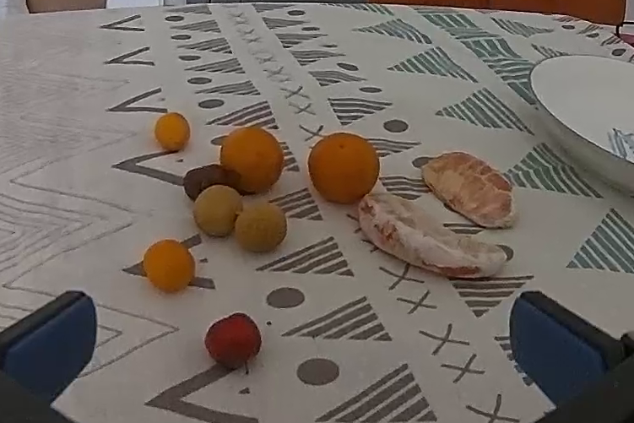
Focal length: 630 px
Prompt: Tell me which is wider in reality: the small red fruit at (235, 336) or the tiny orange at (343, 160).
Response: the tiny orange

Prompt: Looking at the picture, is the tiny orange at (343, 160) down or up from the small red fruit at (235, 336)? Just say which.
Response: up

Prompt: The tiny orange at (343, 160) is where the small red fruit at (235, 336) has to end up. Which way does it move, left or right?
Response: right

